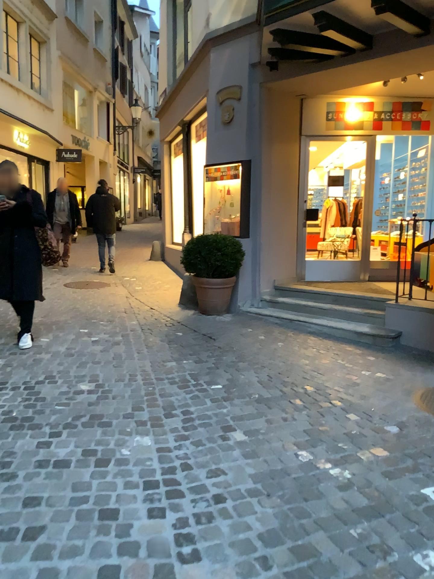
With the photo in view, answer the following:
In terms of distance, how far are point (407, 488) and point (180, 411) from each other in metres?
1.40

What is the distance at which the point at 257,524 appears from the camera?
1.99 m

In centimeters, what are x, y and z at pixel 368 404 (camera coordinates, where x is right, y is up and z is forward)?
(106, -84, 332)

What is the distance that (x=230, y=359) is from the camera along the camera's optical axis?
4.23 meters

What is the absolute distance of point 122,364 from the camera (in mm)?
3982

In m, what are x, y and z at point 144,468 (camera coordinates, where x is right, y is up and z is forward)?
(-0.36, -0.93, 2.40)

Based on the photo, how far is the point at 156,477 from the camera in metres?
2.32

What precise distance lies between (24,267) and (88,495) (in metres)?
2.83

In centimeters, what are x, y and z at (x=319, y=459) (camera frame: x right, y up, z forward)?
(55, -94, 256)

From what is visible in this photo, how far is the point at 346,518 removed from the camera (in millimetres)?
2068

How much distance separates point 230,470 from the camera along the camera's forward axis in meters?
2.41

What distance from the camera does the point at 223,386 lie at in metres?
3.57

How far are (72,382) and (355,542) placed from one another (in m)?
2.31

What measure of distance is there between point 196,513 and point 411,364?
115 inches

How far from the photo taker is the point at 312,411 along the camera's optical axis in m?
3.17

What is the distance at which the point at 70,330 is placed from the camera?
16.2 feet

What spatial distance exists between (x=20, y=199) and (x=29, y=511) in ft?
10.4

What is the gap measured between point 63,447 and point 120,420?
0.42m
